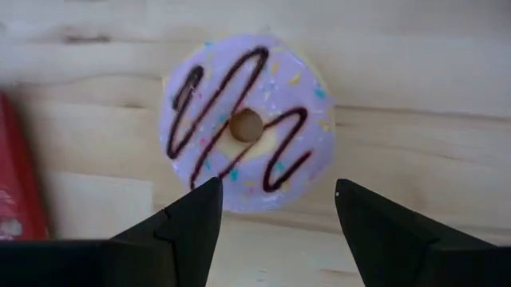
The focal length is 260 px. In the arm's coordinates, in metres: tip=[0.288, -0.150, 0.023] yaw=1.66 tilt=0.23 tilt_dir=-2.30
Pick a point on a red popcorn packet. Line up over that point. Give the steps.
Red popcorn packet: pixel (21, 214)
Spot straight below the gripper: (281, 186)
Gap right in the picture ≈ -0.156 m
Gap up in the picture ≈ -0.032 m
Picture right, in the arm's axes = (cos(yaw), sin(yaw)) = (cos(1.66), sin(1.66)) = (-0.089, 0.996)
Picture up, in the arm's axes = (-sin(yaw), cos(yaw)) = (-0.996, -0.089)
Move = gap right · picture right + gap up · picture up = -0.156 · (-0.089, 0.996) + (-0.032) · (-0.996, -0.089) = (0.046, -0.153) m
Goal = tip + move = (0.288, -0.150) + (0.046, -0.153) = (0.334, -0.303) m
Distance to move = √(0.046² + (-0.153)²) = 0.160 m
Lined up before the move (within 0.02 m)? 0.160 ≥ 0.02, so no
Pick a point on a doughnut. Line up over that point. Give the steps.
Doughnut: pixel (219, 122)
Spot straight below the gripper: (281, 186)
Gap right in the picture ≈ -0.028 m
Gap up in the picture ≈ 0.028 m
Picture right, in the arm's axes = (cos(yaw), sin(yaw)) = (cos(1.66), sin(1.66)) = (-0.089, 0.996)
Picture up, in the arm's axes = (-sin(yaw), cos(yaw)) = (-0.996, -0.089)
Move = gap right · picture right + gap up · picture up = -0.028 · (-0.089, 0.996) + 0.028 · (-0.996, -0.089) = (-0.025, -0.030) m
Goal = tip + move = (0.288, -0.150) + (-0.025, -0.030) = (0.263, -0.180) m
Distance to move = √((-0.025)² + (-0.030)²) = 0.039 m
Lined up before the move (within 0.02 m)? 0.039 ≥ 0.02, so no
